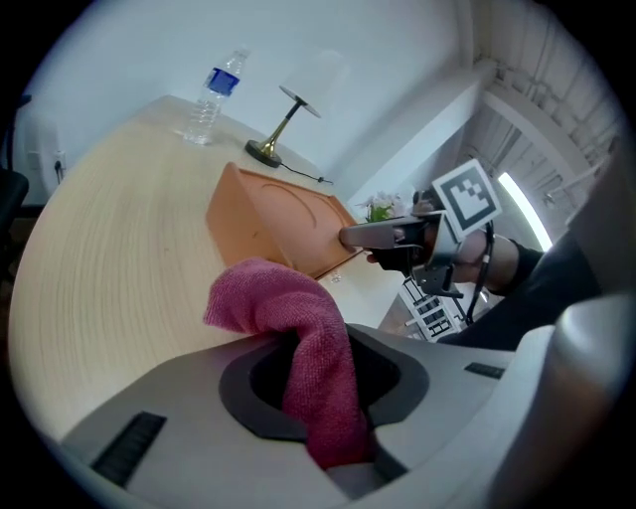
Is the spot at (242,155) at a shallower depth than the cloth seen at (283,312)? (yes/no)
no

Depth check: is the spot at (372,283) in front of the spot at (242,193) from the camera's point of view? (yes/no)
no

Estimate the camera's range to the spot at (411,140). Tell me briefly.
Close to 36.2 in.

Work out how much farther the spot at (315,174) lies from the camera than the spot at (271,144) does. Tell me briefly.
Around 14.9 in deeper.

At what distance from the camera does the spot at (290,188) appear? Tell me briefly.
About 8.6 in from the camera.

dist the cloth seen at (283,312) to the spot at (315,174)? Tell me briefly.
Around 33.3 in.

